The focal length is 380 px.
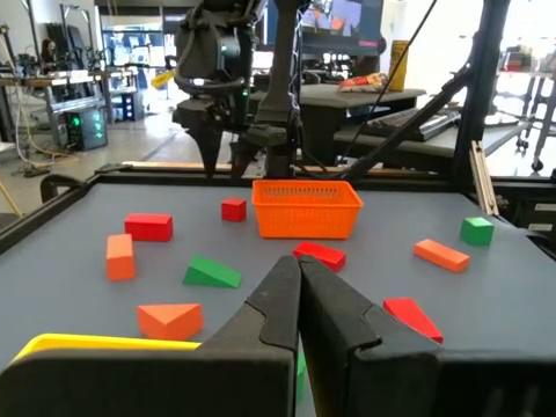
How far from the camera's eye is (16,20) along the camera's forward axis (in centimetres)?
410.6

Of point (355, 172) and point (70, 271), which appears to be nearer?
point (70, 271)

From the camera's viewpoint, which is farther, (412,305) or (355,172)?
(355,172)

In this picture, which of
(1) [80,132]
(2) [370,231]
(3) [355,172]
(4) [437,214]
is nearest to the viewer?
(2) [370,231]

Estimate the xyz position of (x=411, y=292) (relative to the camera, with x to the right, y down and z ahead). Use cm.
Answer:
(14.9, 9.4, 42.2)

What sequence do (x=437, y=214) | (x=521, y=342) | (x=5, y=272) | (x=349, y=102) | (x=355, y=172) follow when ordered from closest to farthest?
1. (x=521, y=342)
2. (x=5, y=272)
3. (x=437, y=214)
4. (x=355, y=172)
5. (x=349, y=102)

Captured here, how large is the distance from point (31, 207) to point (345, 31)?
2553mm

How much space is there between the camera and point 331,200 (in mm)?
613

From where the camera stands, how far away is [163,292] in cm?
40.5

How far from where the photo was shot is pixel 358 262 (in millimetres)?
483

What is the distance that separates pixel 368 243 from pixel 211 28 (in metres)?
0.346

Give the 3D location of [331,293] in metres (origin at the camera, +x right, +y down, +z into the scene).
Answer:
(0.011, 0.018, 0.079)

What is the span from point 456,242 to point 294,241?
9.25 inches

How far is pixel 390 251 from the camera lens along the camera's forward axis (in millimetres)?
515

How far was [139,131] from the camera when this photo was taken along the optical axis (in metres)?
5.021

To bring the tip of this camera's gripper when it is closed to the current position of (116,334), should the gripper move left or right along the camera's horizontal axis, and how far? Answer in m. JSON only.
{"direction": "left", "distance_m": 0.155}

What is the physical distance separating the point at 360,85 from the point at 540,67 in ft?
12.285

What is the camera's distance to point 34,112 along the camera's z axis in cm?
410.5

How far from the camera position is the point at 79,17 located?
14.262ft

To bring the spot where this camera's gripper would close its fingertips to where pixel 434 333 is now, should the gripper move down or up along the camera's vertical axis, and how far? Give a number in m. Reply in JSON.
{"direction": "down", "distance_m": 0.092}

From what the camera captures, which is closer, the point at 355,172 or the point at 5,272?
the point at 5,272

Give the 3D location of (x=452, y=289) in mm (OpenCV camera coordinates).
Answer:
(198, 92, 433)

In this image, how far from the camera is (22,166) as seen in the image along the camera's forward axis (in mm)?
3649

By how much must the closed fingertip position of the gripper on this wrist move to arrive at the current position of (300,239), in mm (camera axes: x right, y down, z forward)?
(26, 24, 430)

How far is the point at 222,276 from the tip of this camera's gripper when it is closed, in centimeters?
32.6

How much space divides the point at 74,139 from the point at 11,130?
25.42 inches

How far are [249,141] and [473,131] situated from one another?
455 millimetres
